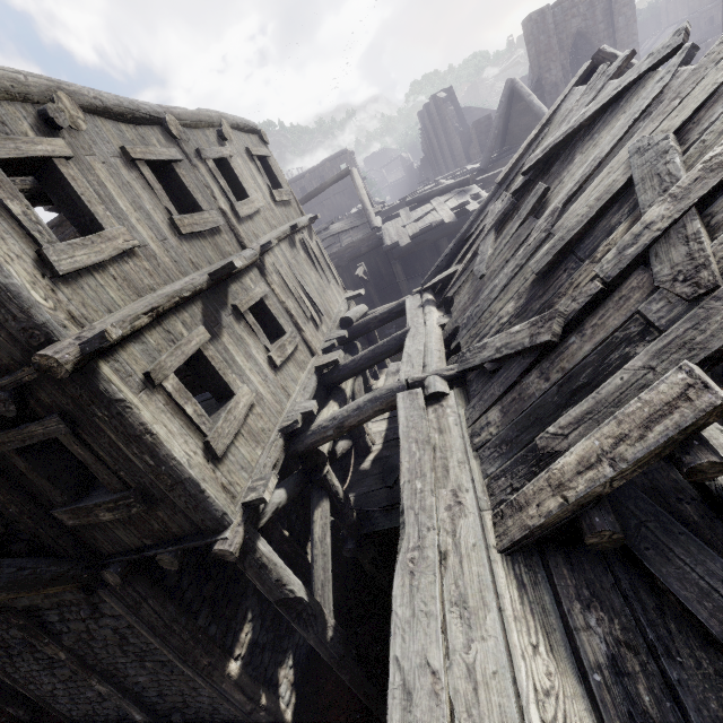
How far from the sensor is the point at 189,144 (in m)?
7.08

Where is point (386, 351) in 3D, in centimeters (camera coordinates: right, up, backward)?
(55, 21, -779)

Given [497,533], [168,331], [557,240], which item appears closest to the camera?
[497,533]

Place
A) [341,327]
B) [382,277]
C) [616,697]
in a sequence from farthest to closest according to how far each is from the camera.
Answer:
[382,277], [341,327], [616,697]

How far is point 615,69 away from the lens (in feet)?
18.1

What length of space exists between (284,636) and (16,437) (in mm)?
6484

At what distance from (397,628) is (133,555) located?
4088mm

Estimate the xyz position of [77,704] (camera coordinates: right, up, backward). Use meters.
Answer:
(-5.89, -7.11, -7.50)

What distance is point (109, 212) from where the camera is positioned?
479 centimetres

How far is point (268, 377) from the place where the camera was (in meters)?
6.59

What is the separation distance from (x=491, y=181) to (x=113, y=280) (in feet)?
56.4

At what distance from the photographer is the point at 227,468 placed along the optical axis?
496 cm

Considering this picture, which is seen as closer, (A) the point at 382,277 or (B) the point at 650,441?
(B) the point at 650,441

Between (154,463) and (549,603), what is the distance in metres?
4.05

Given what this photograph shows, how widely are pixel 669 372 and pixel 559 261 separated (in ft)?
8.05

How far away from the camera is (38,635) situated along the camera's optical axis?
6.12 m

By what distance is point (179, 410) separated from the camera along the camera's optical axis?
181 inches

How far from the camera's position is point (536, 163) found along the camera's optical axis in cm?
629

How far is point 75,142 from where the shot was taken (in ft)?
15.4

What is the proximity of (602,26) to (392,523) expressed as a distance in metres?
32.2

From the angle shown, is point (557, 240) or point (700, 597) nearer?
point (700, 597)

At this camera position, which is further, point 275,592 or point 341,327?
point 341,327

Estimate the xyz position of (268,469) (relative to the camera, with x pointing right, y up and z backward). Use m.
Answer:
(-1.43, -1.66, -5.55)
